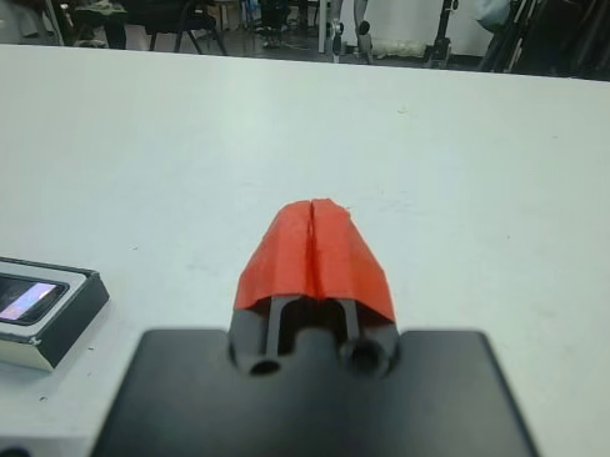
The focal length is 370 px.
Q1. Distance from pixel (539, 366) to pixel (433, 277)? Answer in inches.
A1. 2.8

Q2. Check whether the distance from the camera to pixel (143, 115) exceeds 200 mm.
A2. Yes.

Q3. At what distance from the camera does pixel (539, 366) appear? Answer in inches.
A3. 6.9

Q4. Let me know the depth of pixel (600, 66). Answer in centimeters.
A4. 194.1

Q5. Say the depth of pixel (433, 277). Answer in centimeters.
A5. 22.4

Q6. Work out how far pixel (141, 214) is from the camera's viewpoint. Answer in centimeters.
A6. 27.6

